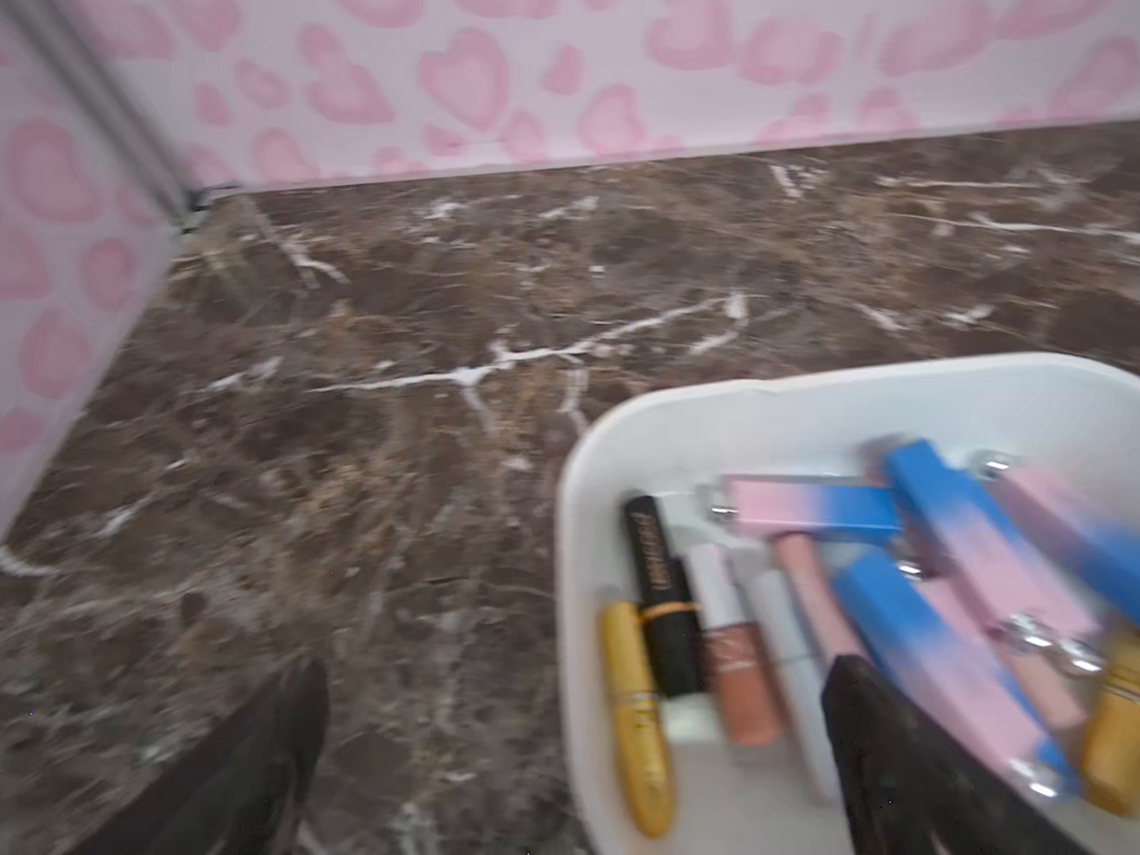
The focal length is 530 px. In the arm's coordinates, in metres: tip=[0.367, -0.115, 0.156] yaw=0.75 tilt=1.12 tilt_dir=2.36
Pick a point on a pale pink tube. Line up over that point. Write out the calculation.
Pale pink tube: pixel (832, 621)
Going straight down, the gripper lands at: (603, 739)
Offset right in the image ≈ 0.094 m
Offset up in the image ≈ 0.039 m
Image right, in the arm's axes = (cos(yaw), sin(yaw)) = (cos(0.75), sin(0.75)) = (0.732, 0.682)
Image up, in the arm's axes = (-sin(yaw), cos(yaw)) = (-0.682, 0.732)
Move = offset right × image right + offset up × image up = 0.094 × (0.732, 0.682) + 0.039 × (-0.682, 0.732) = (0.042, 0.093) m
Goal = tip + move = (0.367, -0.115) + (0.042, 0.093) = (0.409, -0.022) m
Length of the move = √(0.042² + 0.093²) = 0.102 m
Lined up already (within 0.02 m)? 0.102 ≥ 0.02, so no
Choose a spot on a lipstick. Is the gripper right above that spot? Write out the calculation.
Lipstick: pixel (669, 614)
Going straight down, the gripper lands at: (603, 739)
Offset right in the image ≈ 0.028 m
Offset up in the image ≈ 0.043 m
Image right, in the arm's axes = (cos(yaw), sin(yaw)) = (cos(0.75), sin(0.75)) = (0.732, 0.682)
Image up, in the arm's axes = (-sin(yaw), cos(yaw)) = (-0.682, 0.732)
Move = offset right × image right + offset up × image up = 0.028 × (0.732, 0.682) + 0.043 × (-0.682, 0.732) = (-0.009, 0.051) m
Goal = tip + move = (0.367, -0.115) + (-0.009, 0.051) = (0.358, -0.064) m
Length of the move = √((-0.009)² + 0.051²) = 0.052 m
Lined up (within 0.02 m)? 0.052 ≥ 0.02, so no
